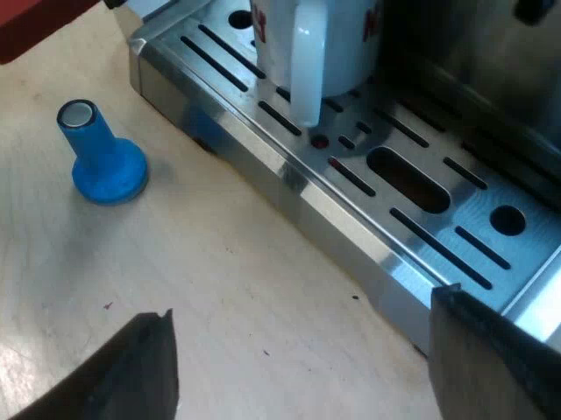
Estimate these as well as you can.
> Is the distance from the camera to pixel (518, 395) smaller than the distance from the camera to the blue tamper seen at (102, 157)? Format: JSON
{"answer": true}
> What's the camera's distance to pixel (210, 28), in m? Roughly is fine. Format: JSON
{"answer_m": 0.37}
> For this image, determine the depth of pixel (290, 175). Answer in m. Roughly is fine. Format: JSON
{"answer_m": 0.32}
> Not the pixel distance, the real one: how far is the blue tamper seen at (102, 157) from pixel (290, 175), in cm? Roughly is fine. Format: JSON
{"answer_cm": 12}
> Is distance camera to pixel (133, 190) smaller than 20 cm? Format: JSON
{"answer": false}
